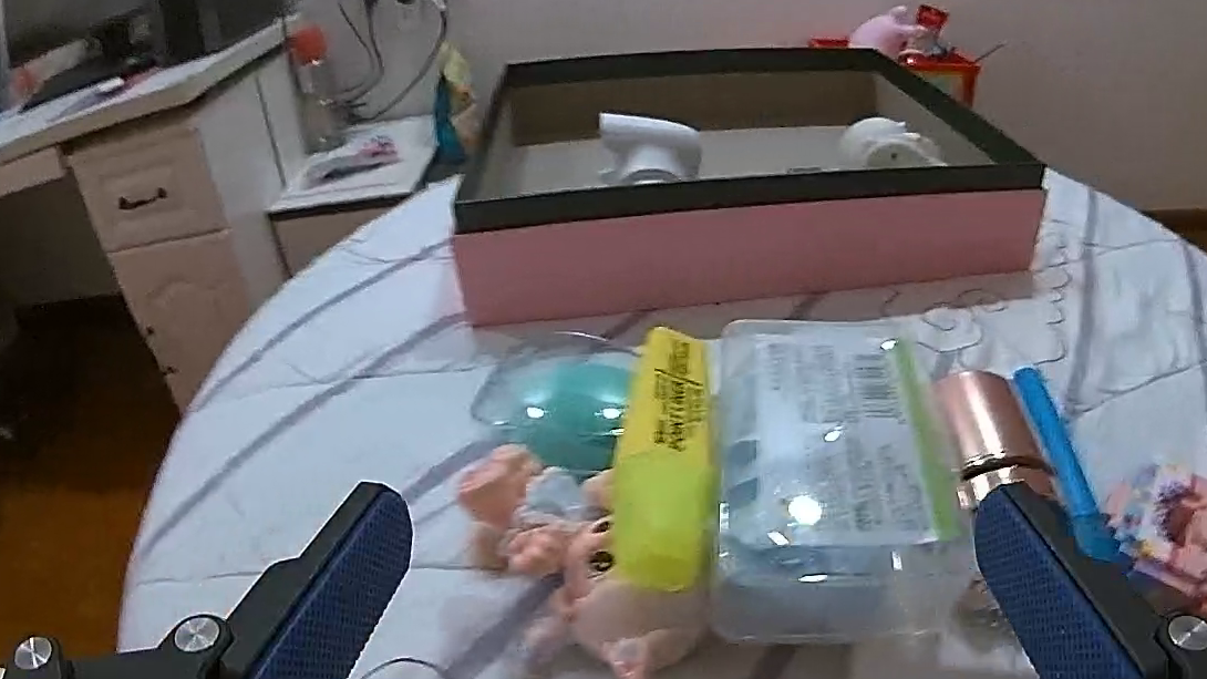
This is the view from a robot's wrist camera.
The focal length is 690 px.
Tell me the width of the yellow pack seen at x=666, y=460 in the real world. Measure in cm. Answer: about 2.5cm
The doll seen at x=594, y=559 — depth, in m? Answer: about 0.161m
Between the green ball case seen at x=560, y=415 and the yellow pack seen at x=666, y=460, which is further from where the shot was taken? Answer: the green ball case
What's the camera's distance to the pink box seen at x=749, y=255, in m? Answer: about 0.296m
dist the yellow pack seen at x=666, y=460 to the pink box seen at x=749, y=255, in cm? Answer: about 14.9cm
